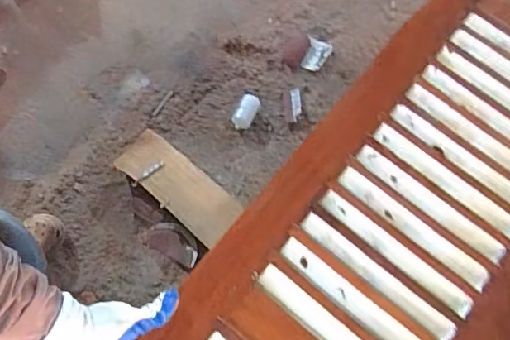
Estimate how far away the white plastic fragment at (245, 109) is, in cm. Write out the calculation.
Edge pixels: (254, 95), (236, 130)
Physical span ≈ 11.5 cm
Span in pixels = √((254 - 236)² + (130 - 95)²) = 39 px
Focal length ≈ 480 px
Depth = focal length · physical span / span in pixels = 480 · 11.5 / 39 = 141.5 cm
